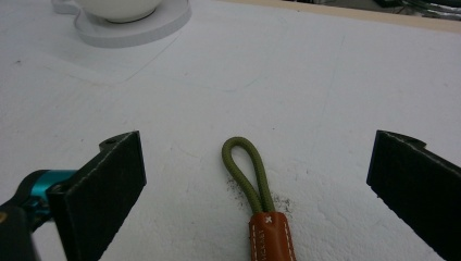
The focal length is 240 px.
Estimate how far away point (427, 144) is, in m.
0.185
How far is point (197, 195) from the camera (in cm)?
16.8
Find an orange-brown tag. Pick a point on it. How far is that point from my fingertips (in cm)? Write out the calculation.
Where the fingertips would meet: pixel (248, 144), depth ≈ 11.2 cm
Orange-brown tag: pixel (270, 230), depth ≈ 13.8 cm
Forward = object depth - fingertip depth = 13.8 - 11.2 = 2.6 cm
Right of the fingertips ≈ 1.5 cm
Down from the fingertips ≈ 5.2 cm
Distance = sqrt(forward^2 + right^2 + down^2) = sqrt(2.6^2 + 1.5^2 + 5.2^2) = 6.0 cm
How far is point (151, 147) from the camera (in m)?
0.197
